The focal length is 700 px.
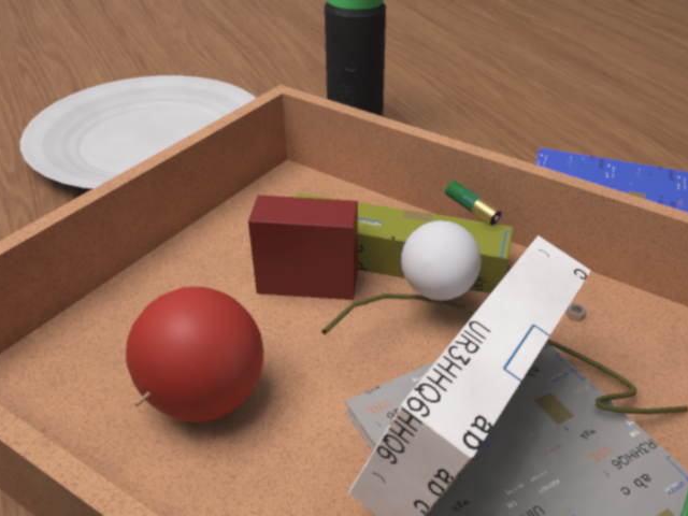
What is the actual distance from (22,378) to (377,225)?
27.5 centimetres

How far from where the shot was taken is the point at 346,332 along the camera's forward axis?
1.678ft

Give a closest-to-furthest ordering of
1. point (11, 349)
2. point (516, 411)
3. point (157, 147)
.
point (516, 411), point (11, 349), point (157, 147)

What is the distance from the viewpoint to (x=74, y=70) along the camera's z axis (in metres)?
0.883

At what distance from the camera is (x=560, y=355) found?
0.475 metres

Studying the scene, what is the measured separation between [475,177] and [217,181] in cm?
22.8

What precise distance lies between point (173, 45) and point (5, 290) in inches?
21.79

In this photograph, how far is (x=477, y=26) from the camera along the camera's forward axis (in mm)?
1005

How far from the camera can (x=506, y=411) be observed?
0.439 meters

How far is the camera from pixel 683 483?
15.55 inches

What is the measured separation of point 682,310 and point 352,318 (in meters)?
0.255

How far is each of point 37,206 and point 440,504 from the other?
461 mm

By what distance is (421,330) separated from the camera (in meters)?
0.512

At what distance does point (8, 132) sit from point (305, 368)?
1.563 ft

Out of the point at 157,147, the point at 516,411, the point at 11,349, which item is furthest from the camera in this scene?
the point at 157,147

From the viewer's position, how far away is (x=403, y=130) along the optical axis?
1.977 ft

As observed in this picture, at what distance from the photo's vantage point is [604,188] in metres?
0.528

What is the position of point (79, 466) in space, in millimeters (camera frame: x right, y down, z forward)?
(-127, 100, 341)

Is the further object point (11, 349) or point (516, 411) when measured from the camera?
point (11, 349)

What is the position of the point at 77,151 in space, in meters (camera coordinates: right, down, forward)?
(-0.268, -0.108, 0.717)

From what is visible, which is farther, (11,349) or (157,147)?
(157,147)

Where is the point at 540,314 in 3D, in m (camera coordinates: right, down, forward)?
(0.108, 0.031, 0.378)
